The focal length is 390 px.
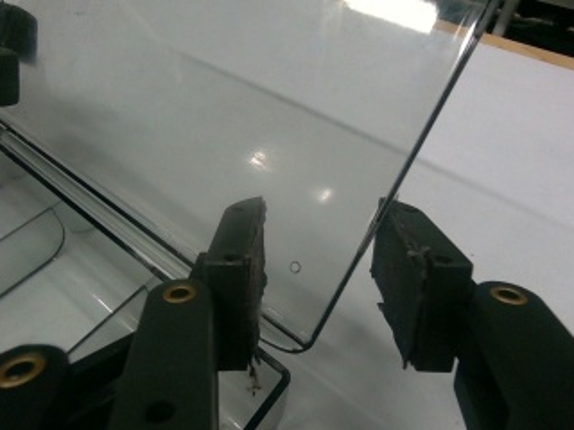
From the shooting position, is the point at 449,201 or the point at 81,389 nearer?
the point at 81,389

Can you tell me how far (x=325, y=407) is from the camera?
0.135 metres

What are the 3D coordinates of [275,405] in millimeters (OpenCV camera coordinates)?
(-3, 43, 87)

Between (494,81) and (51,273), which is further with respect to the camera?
(494,81)

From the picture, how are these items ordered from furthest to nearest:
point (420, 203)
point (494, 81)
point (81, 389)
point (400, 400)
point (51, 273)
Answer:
point (494, 81) → point (420, 203) → point (51, 273) → point (400, 400) → point (81, 389)

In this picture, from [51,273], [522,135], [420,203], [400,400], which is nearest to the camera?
[400,400]

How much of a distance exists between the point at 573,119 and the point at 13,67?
12.08 inches

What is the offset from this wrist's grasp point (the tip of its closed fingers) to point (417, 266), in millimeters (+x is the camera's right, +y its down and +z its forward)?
(18, 3, -38)

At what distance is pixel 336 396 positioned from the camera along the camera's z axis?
0.452 ft

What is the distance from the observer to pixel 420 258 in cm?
7.5

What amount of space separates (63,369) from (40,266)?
0.131 meters

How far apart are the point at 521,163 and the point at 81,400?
9.33 inches

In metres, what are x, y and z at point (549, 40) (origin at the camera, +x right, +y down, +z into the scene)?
(1.118, -0.745, 1.663)

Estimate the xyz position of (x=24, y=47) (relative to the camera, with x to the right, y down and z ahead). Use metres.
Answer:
(-0.121, -0.077, 0.176)

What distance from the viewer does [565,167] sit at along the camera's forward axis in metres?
0.220

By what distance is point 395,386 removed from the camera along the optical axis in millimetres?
141

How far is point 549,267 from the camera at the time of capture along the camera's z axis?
0.176 m

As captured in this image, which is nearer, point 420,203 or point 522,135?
point 420,203

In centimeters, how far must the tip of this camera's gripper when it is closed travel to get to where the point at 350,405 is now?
6.7

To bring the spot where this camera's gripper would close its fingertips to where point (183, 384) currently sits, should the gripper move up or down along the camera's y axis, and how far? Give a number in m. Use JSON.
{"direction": "down", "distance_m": 0.017}

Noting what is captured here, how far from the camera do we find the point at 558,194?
206mm

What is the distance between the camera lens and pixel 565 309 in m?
0.163

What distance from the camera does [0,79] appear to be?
0.149 metres

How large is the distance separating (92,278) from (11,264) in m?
0.038

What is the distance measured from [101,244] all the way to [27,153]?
0.048m

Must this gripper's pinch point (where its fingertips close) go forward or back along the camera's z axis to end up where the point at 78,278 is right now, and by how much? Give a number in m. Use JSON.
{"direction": "forward", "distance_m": 0.051}

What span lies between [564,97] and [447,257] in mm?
263
